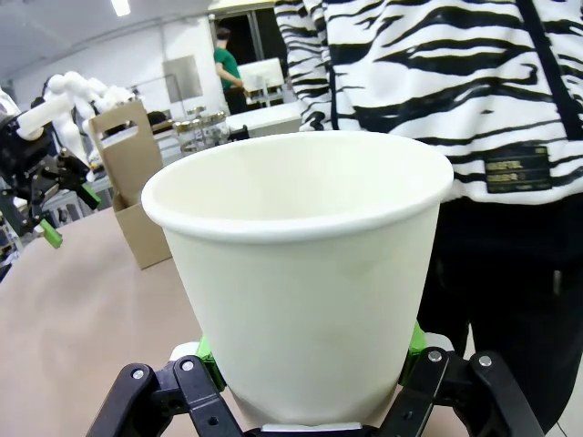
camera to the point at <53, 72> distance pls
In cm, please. Close to 429.1 centimetres.
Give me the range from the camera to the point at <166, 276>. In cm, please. Roughly 41.0 centimetres from the viewpoint.
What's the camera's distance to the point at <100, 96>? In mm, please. Depth: 1840 millimetres.
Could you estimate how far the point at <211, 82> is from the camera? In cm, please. 549.4 centimetres.
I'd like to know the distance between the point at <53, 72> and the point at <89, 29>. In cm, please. It comes to 122.1 centimetres.
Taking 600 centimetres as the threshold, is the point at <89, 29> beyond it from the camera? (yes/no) No
